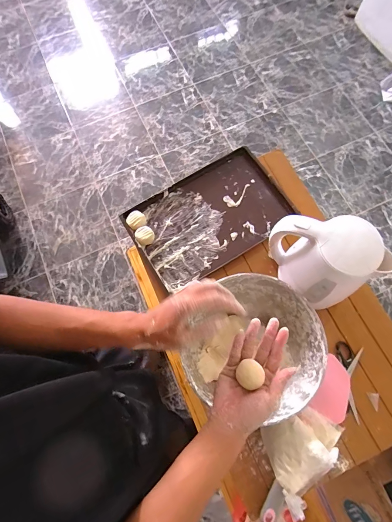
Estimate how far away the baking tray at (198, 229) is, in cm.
70.8
